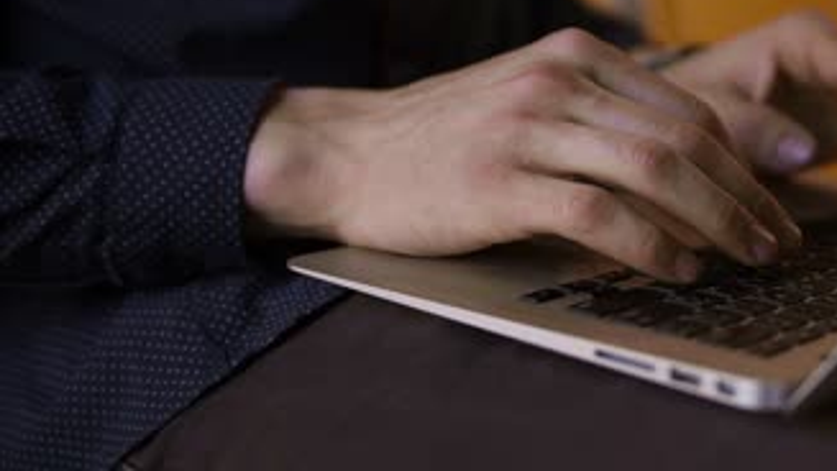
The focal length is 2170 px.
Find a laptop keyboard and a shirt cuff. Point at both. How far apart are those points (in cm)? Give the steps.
Laptop keyboard: pixel (769, 290), depth ~ 79.2 cm
Shirt cuff: pixel (180, 180), depth ~ 84.9 cm
Gap in the image plane ~ 22.9 cm
Depth gap = 84.9 - 79.2 = 5.7 cm
Distance = sqrt(gap in the image plane**2 + depth gap**2) = sqrt(22.9**2 + 5.7**2) = 23.6 cm
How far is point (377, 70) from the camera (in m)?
1.083
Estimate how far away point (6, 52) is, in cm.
98.0
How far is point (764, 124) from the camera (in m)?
0.951
